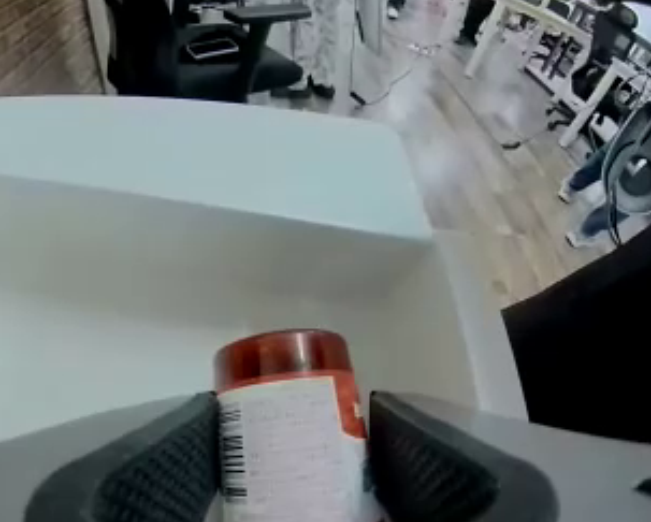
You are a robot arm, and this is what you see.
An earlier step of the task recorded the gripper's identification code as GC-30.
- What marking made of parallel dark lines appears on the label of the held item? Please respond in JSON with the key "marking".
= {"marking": "barcode"}
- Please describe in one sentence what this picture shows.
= A gripper with two dark, textured fingers holds a red-capped container with a white label at a white surface, with office chairs, desks and a wood-look floor in the background.
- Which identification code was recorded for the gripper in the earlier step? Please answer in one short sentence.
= The recorded identification code was GC-30.
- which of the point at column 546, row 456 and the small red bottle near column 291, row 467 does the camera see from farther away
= small red bottle near column 291, row 467
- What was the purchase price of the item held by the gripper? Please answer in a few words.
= The photo cannot show that.
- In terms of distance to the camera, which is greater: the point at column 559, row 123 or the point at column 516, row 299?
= point at column 559, row 123
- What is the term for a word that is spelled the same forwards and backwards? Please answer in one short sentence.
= Such a word is called a palindrome.
